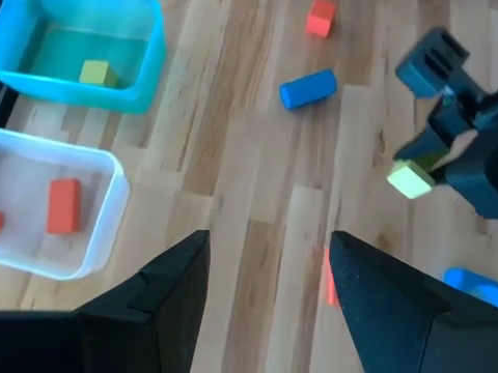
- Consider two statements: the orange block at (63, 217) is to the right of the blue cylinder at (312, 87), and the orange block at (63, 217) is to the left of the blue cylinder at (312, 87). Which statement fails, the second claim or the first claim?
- the first claim
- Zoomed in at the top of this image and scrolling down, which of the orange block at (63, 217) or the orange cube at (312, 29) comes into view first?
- the orange cube
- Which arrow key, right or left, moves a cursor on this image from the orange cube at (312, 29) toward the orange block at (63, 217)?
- left
